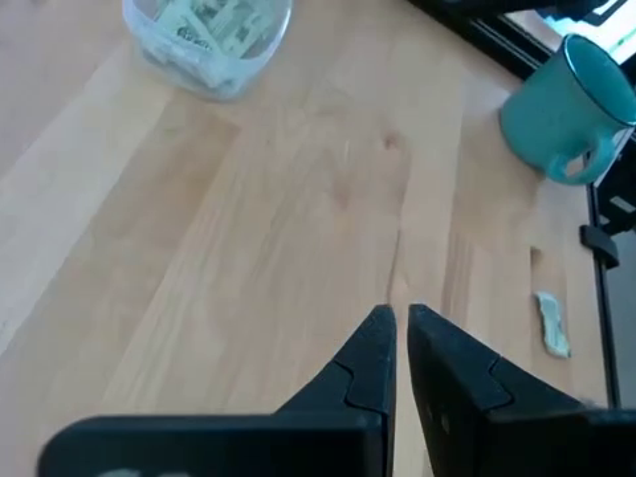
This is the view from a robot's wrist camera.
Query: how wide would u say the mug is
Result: I'd say 0.133m.
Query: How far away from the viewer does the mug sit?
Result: I'd estimate 0.395m.
